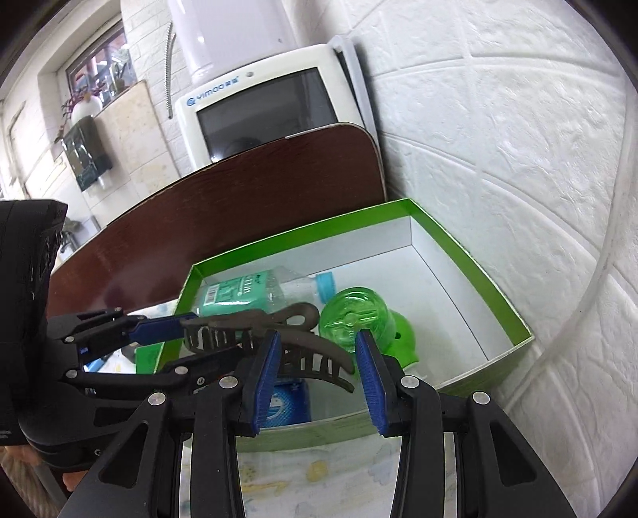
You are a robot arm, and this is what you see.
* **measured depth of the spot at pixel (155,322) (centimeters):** 13
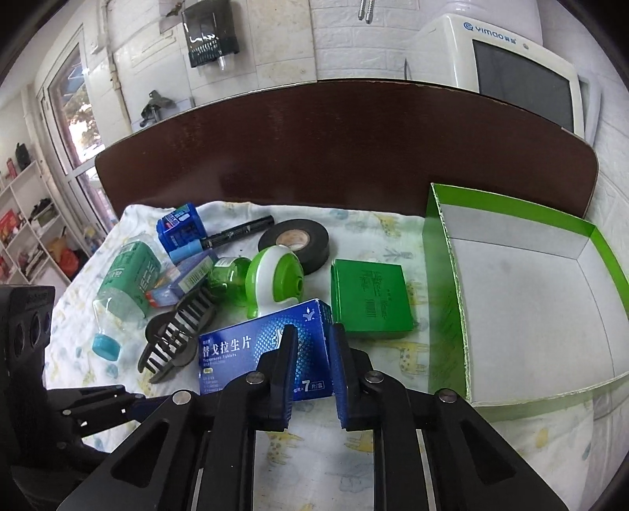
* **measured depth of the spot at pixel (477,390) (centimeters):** 13
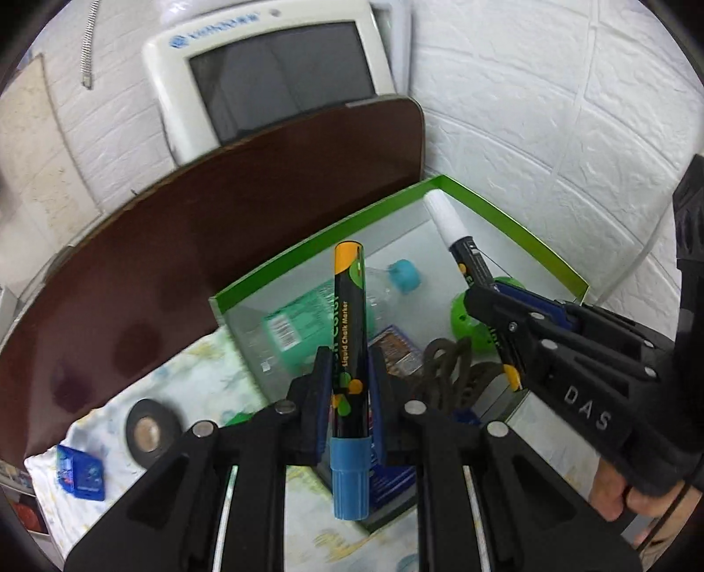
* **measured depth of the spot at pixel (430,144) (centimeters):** 26
